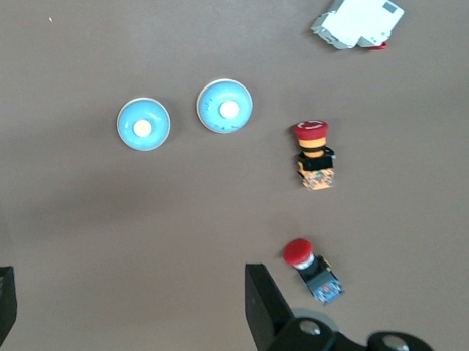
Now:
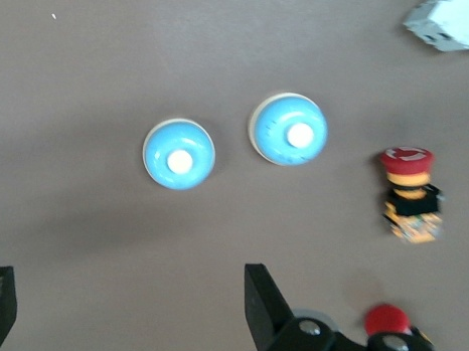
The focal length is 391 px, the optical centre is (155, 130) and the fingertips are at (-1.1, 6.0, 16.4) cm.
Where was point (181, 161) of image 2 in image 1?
[143, 128]
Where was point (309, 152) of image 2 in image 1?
[237, 122]
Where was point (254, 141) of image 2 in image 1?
[199, 114]
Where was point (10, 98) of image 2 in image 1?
[17, 81]
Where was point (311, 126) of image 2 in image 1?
[238, 102]
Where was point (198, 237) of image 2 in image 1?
[159, 189]
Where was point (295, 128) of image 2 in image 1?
[225, 104]
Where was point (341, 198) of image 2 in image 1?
[266, 158]
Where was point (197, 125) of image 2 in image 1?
[157, 102]
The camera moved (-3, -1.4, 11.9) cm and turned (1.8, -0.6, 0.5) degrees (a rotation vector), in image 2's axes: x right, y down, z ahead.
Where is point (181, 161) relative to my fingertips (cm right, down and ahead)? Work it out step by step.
Match in image 1: (143, 128)
Lens distortion: small
Without the rotation = (143, 128) rotated by (-1.8, 0.6, -0.5) degrees = (147, 140)
Disparity in x = 147 - 181 = -34 px
Pixels from centre = 147 - 155 = -8 px
Depth = (focal length * move right - pixels from centre * move ahead) / disparity = (391 * (-3) - (-8) * 11.9) / (-34) = (-1173 - (-95.2)) / (-34) = -1077.8 / (-34) = 31.7 cm
Right of the camera = (x - centre x) * depth / focal length = (181 - 155) * 31.7 / 391 = 2.1 cm
Down from the camera = (y - centre y) * depth / focal length = (161 - 130) * 31.7 / 391 = 2.5 cm
From the fingertips = (right, down, depth) - fingertips = (2.1, 2.5, 31.7) - (-1.1, 6.0, 16.4) = (3.2, -3.5, 15.3) cm
Between the fingers? no
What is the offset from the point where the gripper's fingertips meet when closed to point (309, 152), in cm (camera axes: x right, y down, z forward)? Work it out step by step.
Match in image 1: (237, 122)
Lens distortion: small
Without the rotation = (237, 122) rotated by (-1.8, 0.6, -0.5) degrees = (241, 134)
Disparity in x = 241 - 309 = -68 px
Pixels from centre = 241 - 155 = 86 px
Depth = (focal length * move right - pixels from centre * move ahead) / disparity = (391 * (-3) - 86 * 11.9) / (-68) = (-1173 - 1023.4) / (-68) = -2196.4 / (-68) = 32.3 cm
Right of the camera = (x - centre x) * depth / focal length = (309 - 155) * 32.3 / 391 = 12.7 cm
Down from the camera = (y - centre y) * depth / focal length = (152 - 130) * 32.3 / 391 = 1.8 cm
From the fingertips = (right, down, depth) - fingertips = (12.7, 1.8, 32.3) - (-1.1, 6.0, 16.4) = (13.8, -4.2, 15.9) cm
Between the fingers? no
